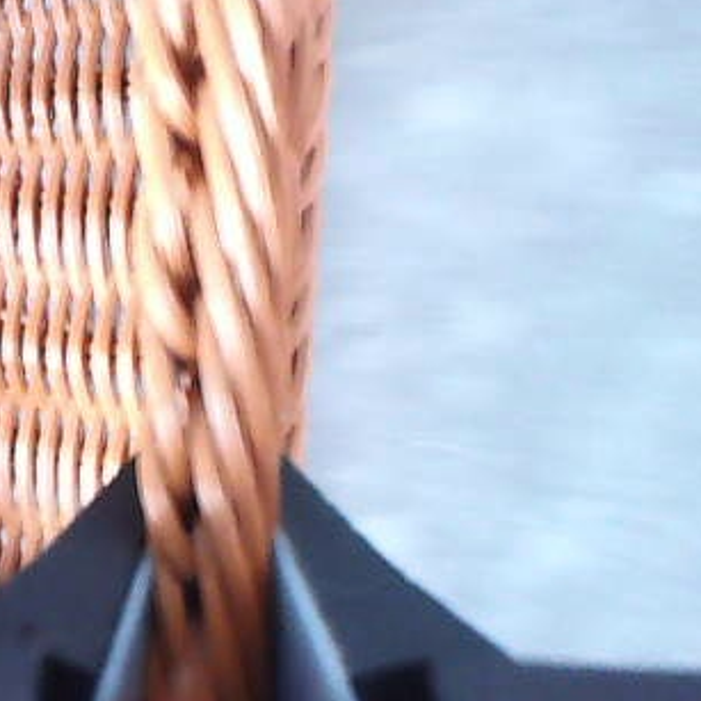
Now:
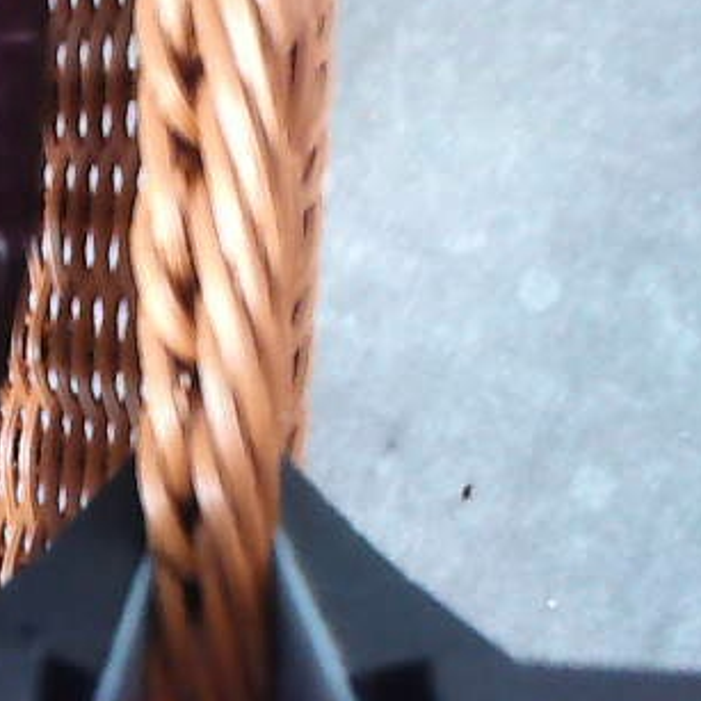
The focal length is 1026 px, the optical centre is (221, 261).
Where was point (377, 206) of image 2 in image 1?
hidden
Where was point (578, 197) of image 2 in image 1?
[477, 4]
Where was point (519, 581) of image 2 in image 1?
[400, 427]
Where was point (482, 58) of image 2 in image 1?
out of view
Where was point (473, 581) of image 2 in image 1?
[354, 427]
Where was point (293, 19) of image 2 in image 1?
moved
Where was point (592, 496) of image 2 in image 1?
[478, 337]
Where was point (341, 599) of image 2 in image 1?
on the gripper
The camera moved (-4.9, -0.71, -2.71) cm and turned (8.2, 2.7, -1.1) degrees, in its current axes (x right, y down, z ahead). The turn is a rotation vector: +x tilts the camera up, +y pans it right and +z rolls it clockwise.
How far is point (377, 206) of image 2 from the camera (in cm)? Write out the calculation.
Same point in image 1: hidden, so can't triangulate
Depth by eye ≈ 31.7 cm
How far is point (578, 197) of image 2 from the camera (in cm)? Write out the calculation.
Same point in image 1: (477, 4)
Lens distortion: small
Without the rotation = (477, 4) rotated by (-8.2, -2.7, 1.1) degrees = (424, 162)
Parallax in x = 424 - 578 = -154 px
Pixels from centre = 424 - 221 = 203 px
Depth = (focal length × move right - pixels from centre × move ahead) / parallax = (1026 × (-4.9) - 203 × (-2.71)) / (-154) = (-5027.4 - (-550.13)) / (-154) = -4477.27 / (-154) = 29.1 cm
